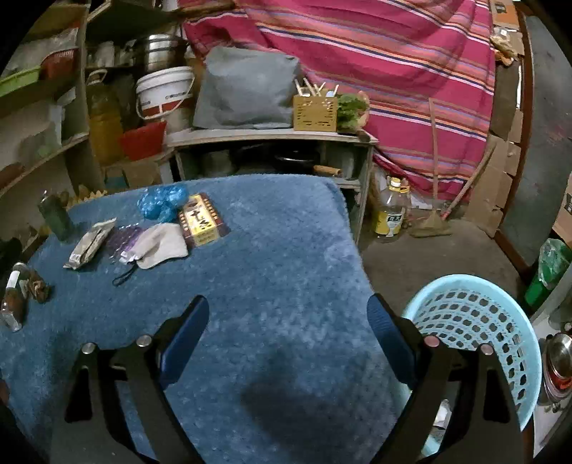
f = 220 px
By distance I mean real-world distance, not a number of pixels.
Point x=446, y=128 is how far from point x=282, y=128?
My estimate is 1.004 m.

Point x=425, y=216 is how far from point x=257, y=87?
My estimate is 1.168 m.

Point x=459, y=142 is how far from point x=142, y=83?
My estimate is 1.759 m.

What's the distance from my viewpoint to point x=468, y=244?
The camera is 1.039 m from point x=468, y=244.

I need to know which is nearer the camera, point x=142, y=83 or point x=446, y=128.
Point x=142, y=83 is nearer.

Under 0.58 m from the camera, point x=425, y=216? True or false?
false

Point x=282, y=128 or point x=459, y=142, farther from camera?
Point x=459, y=142 is further.

